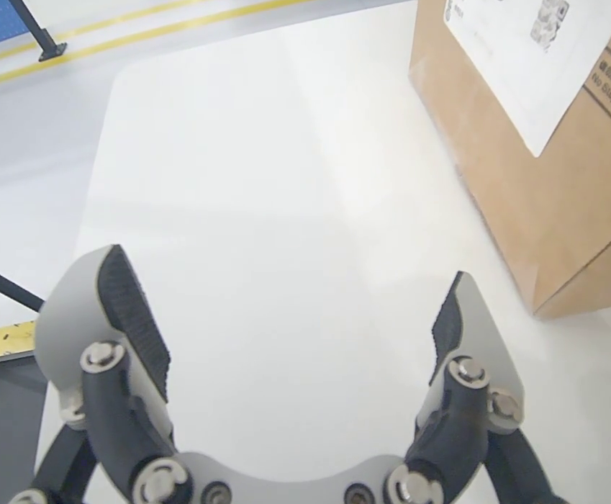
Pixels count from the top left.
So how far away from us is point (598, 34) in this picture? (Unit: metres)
Point (598, 34) is at a depth of 0.12 m.
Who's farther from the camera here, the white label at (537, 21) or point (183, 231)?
Checking the white label at (537, 21) against point (183, 231), the farther from the camera turns out to be point (183, 231).
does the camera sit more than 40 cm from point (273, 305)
No
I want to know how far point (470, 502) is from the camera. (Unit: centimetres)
From the viewpoint of this photo, point (470, 502) is 15 cm away.
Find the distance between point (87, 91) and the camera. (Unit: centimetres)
Measured from the camera, point (87, 91) is 160 cm away.
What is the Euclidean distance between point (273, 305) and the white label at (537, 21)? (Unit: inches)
The vector from point (273, 305) to the white label at (537, 21) has a length of 7 in.
